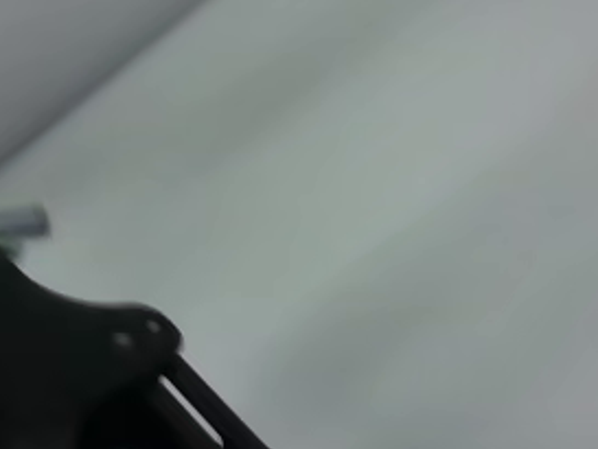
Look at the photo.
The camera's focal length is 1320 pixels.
Question: Let me know the depth of pixel (281, 174).
Answer: About 55.1 cm

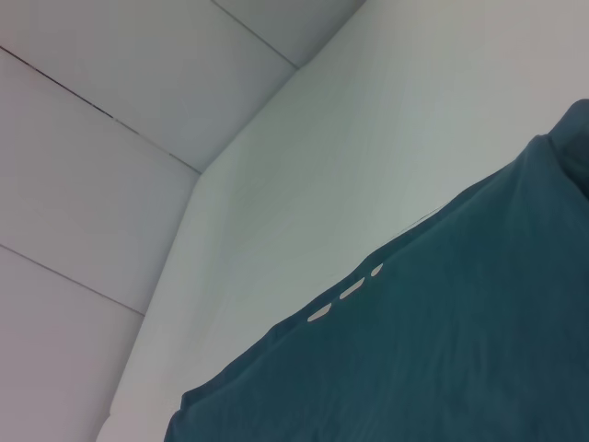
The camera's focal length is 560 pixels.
Question: Let me know the depth of pixel (121, 215).
Answer: About 114.3 cm

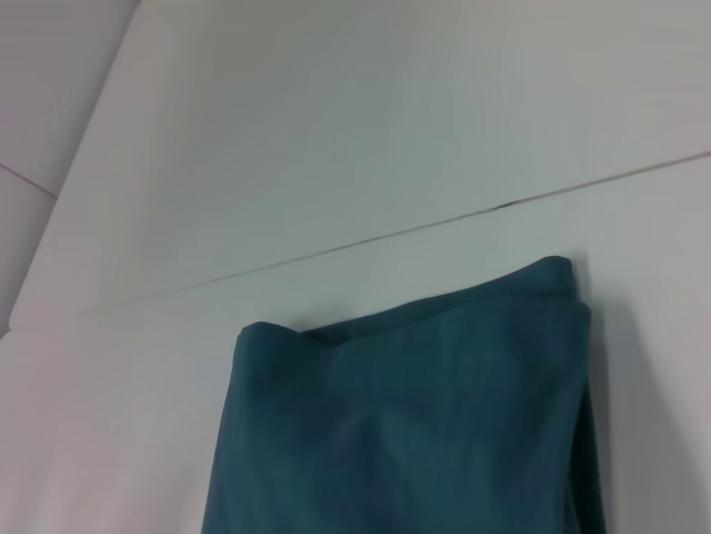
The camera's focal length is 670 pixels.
Question: Let me know the depth of pixel (217, 185).
Answer: About 66.7 cm

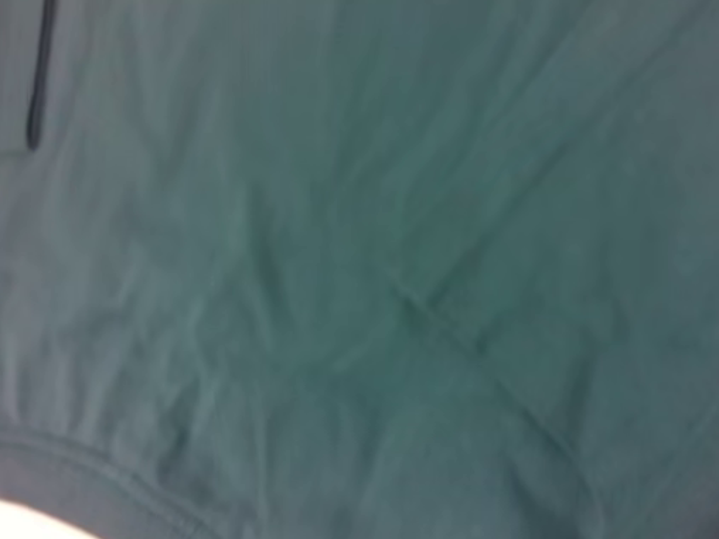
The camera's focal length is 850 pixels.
Question: Let me know the depth of pixel (549, 37).
Answer: About 24.8 cm

